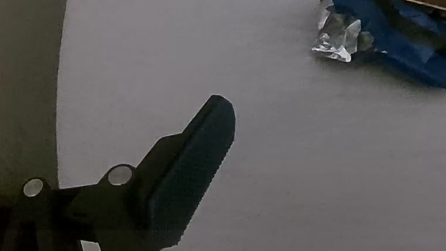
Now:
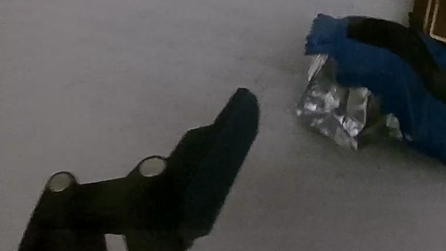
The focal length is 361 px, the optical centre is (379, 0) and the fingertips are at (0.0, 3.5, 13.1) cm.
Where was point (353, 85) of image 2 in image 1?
[347, 14]
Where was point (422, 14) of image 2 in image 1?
out of view
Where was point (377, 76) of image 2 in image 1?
[361, 13]
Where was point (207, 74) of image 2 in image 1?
[247, 38]
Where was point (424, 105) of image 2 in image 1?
[393, 38]
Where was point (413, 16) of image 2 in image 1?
out of view
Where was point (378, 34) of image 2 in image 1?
out of view
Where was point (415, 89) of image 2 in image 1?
[386, 27]
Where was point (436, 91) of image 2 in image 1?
[400, 29]
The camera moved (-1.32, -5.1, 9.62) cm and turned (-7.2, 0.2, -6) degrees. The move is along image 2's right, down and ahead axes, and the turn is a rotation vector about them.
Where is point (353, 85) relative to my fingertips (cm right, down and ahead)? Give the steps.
In image 1: (347, 14)
Lens distortion: small
Corrected for the turn = (347, 14) rotated by (7.2, -0.2, 6) degrees = (347, -35)
Parallax in y = -35 - 85 = -120 px
Pixels from centre = -35 - 0 = -35 px
Depth = (focal length * move down - pixels from centre * move ahead) / parallax = (361 * (-5.1) - (-35) * 9.62) / (-120) = (-1841.1 - (-336.7)) / (-120) = -1504.4 / (-120) = 12.5 cm
Right of the camera = (x - centre x) * depth / focal length = (353 - 379) * 12.5 / 361 = -0.9 cm
Down from the camera = (y - centre y) * depth / focal length = (85 - 0) * 12.5 / 361 = 2.9 cm
From the fingertips = (right, down, depth) - fingertips = (-0.9, 2.9, 12.5) - (0.0, 3.5, 13.1) = (-0.9, -0.6, -0.6) cm
Between the fingers? yes
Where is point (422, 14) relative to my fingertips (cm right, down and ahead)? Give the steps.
In image 1: out of view, so can't triangulate
Estimated depth ~ 17.0 cm
Right of the camera = (x - centre x) * depth / focal length = (422 - 379) * 17.0 / 361 = 2.0 cm
Down from the camera = (y - centre y) * depth / focal length = (14 - 0) * 17.0 / 361 = 0.7 cm
From the fingertips = (right, down, depth) - fingertips = (2.0, 0.7, 17.0) - (0.0, 3.5, 13.1) = (2.0, -2.8, 3.9) cm
Between the fingers? no
